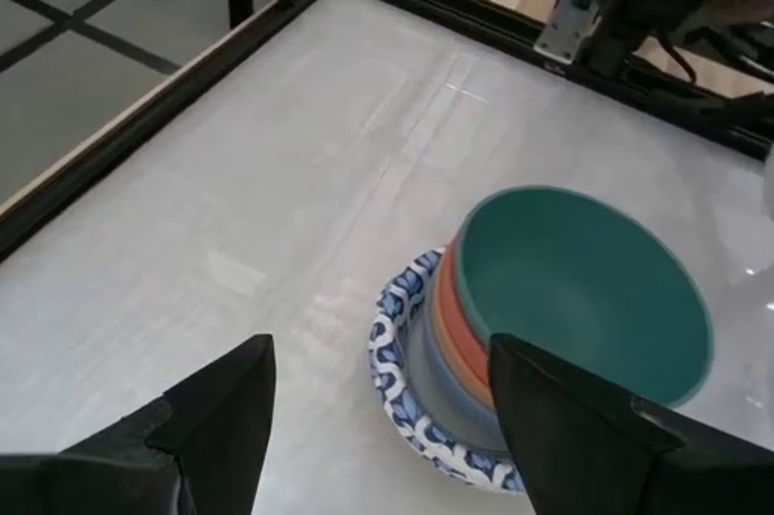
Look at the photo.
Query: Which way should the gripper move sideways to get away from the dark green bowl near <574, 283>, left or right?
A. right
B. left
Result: B
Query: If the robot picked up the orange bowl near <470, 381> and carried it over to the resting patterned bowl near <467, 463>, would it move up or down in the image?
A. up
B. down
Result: B
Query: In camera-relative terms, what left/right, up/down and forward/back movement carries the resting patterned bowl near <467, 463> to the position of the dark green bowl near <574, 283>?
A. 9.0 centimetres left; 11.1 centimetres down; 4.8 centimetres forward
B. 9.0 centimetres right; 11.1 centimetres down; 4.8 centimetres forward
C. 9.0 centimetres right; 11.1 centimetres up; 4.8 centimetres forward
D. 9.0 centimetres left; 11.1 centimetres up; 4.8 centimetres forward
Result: C
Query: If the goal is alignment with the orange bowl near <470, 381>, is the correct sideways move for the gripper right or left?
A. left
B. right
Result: B
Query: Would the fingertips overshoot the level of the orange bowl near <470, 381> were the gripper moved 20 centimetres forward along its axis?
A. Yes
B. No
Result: A
